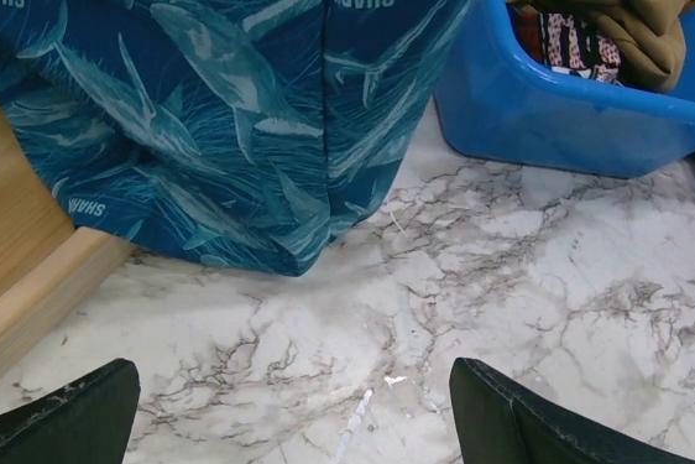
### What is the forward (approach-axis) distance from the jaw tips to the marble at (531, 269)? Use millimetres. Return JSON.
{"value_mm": 245}

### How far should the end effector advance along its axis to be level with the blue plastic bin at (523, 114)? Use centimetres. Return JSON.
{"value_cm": 30.6}

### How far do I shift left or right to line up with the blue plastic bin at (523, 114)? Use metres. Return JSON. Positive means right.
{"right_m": 0.170}

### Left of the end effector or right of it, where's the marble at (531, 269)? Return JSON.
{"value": "right"}

